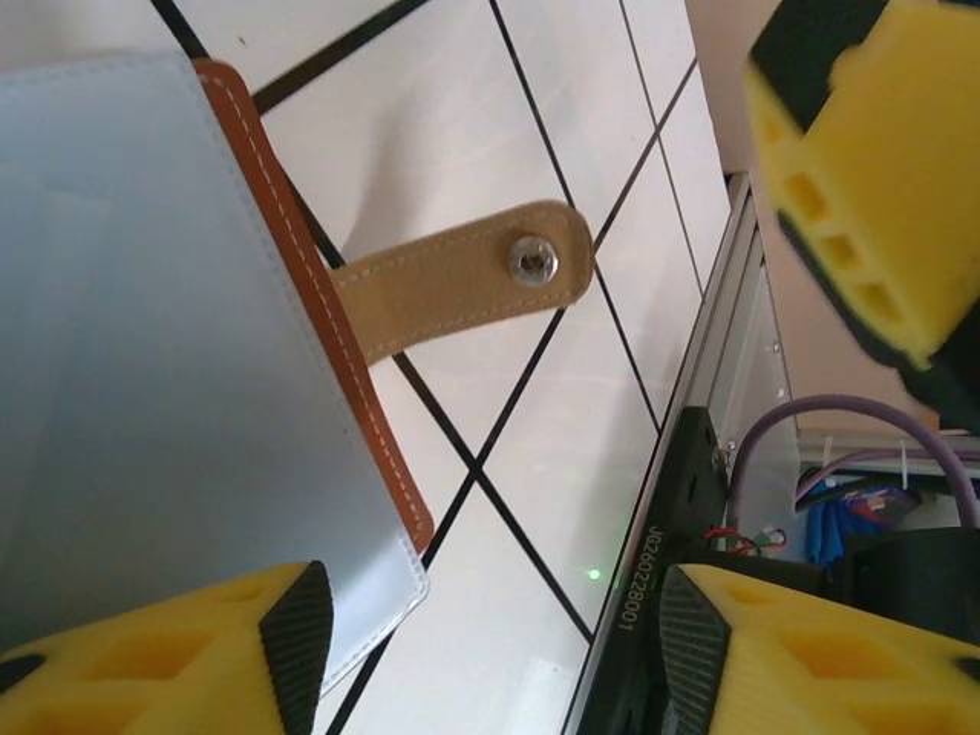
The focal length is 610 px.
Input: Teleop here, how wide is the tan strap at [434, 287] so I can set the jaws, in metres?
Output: 0.019 metres, roughly.
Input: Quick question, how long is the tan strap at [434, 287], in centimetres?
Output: Probably 5.1 centimetres.
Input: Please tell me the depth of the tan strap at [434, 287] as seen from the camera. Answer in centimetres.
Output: 12.1 centimetres or so.
